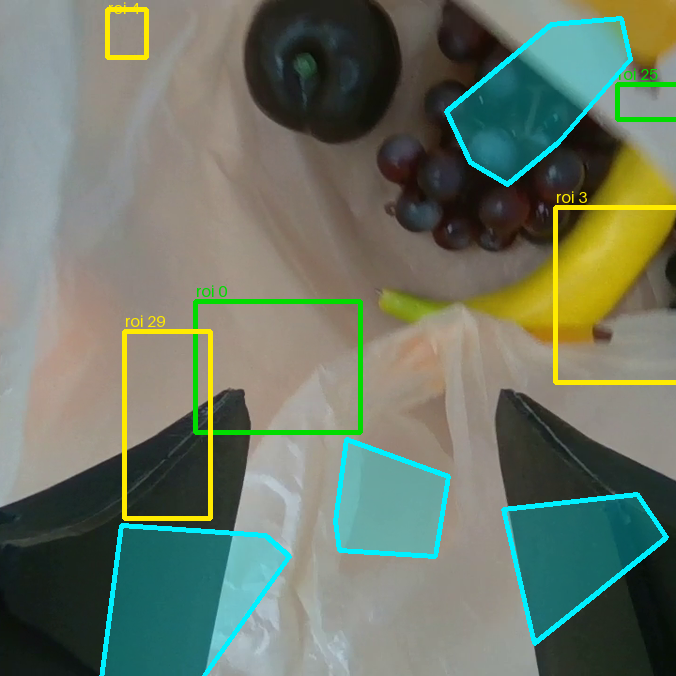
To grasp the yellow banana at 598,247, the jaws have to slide right.
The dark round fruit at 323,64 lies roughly 14.5 cm from the fingertips.
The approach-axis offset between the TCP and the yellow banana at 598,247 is 10.6 cm.
